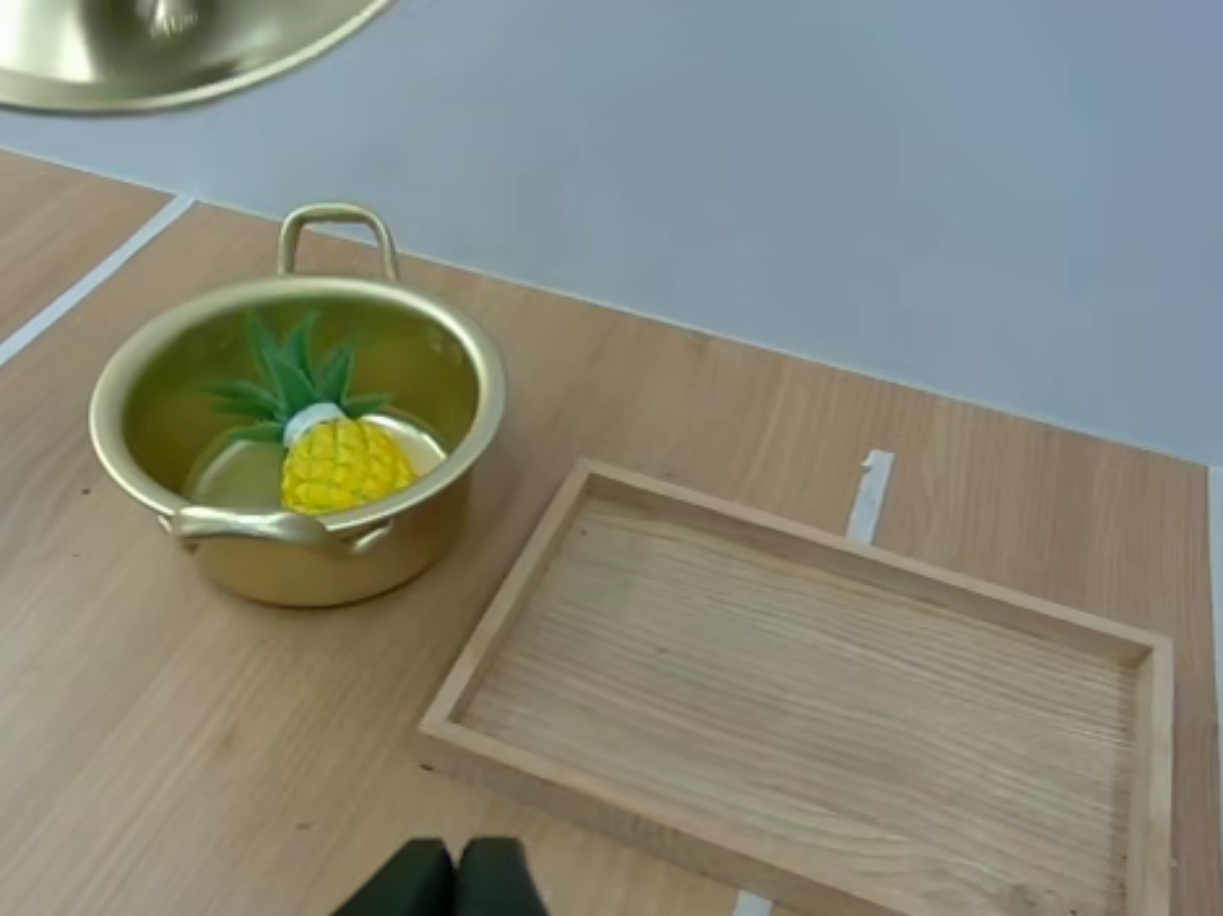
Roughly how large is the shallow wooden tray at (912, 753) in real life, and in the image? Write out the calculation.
True span ≈ 26.0 cm
Edge pixels: (498, 593), (1168, 844)
Span in pixels = √((1168 − 498)² + (844 − 593)²) = 715 px
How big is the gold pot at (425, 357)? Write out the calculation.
True span ≈ 16.0 cm
Edge pixels: (198, 297), (439, 556)
Span in pixels = √((439 − 198)² + (556 − 297)²) = 354 px
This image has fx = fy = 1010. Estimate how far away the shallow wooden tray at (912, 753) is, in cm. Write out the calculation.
Depth = focal length × true span ÷ span in pixels = 1010 × 26.0 ÷ 715 = 36.7 cm
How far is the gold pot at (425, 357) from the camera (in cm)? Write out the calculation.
Depth = focal length × true span ÷ span in pixels = 1010 × 16.0 ÷ 354 = 45.6 cm
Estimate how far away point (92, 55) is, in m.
0.263
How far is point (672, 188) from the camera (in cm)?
50.8
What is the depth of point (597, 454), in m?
0.497
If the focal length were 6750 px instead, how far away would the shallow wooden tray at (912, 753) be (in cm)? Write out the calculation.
Depth = focal length × true span ÷ span in pixels = 6750 × 26.0 ÷ 715 = 245.5 cm
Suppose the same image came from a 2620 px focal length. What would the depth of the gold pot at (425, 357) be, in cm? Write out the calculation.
Depth = focal length × true span ÷ span in pixels = 2620 × 16.0 ÷ 354 = 118.4 cm
